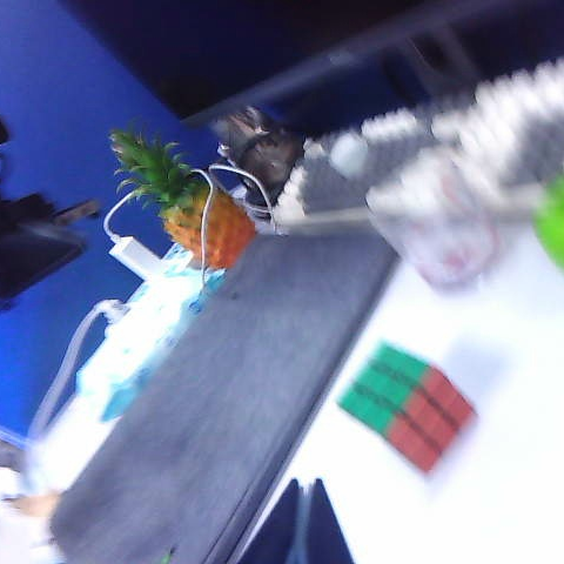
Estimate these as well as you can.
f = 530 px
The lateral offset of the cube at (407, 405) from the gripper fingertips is 0.037 metres right.
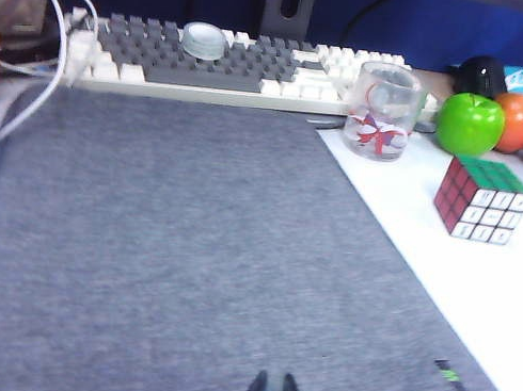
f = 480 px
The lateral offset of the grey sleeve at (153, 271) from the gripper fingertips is 0.091 metres left.
